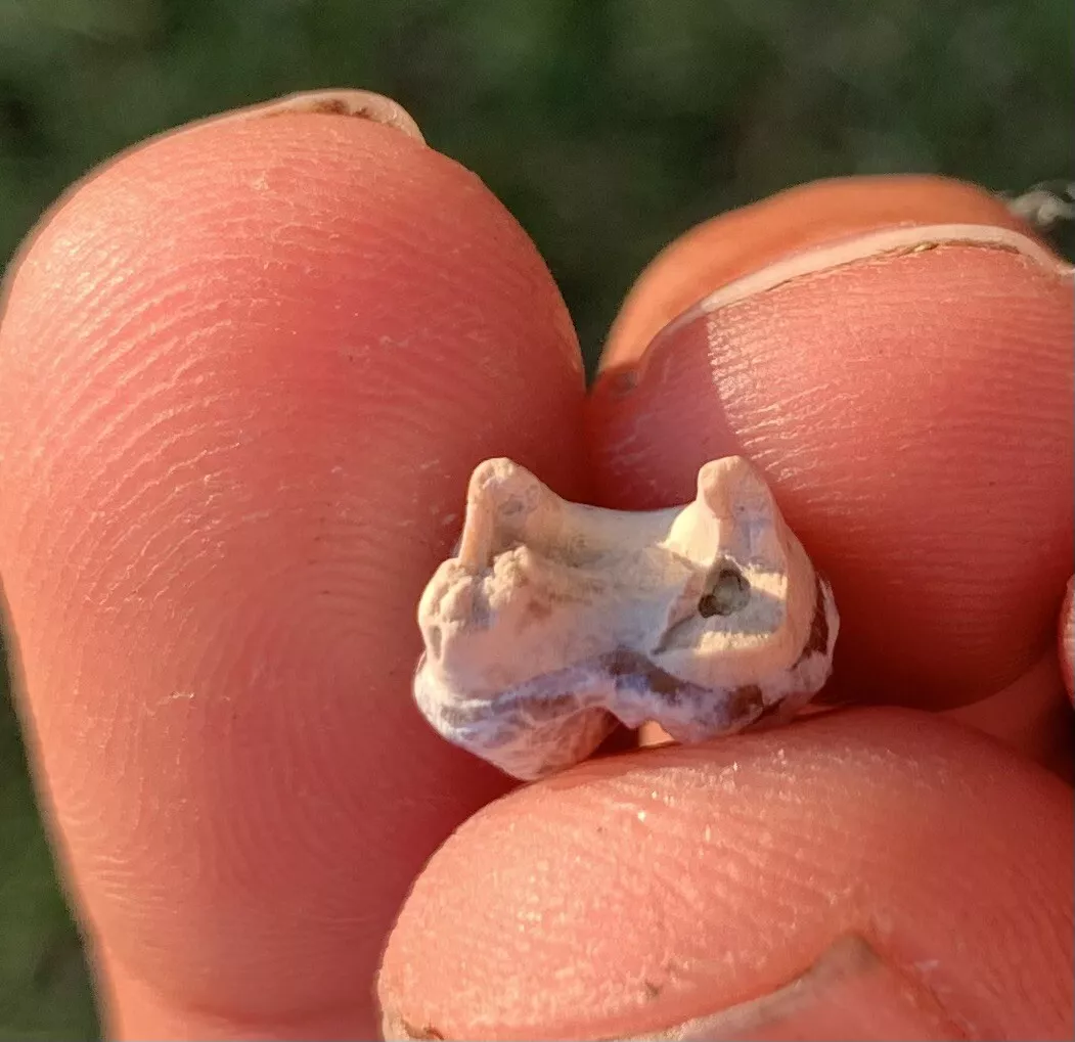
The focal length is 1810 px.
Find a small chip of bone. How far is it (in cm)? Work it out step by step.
Location: (617, 621)
Endpoints: (427, 643), (830, 592)
Size in the image = sqrt((830 - 427)^2 + (643 - 592)^2) = 406 px
Actual size ≈ 1.1 cm
Distance = focal length * actual size / size in the image = 1810 * 1.1 / 406 = 4.9 cm
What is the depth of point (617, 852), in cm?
4.9
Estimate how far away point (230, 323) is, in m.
0.053
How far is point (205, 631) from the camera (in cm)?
5.4
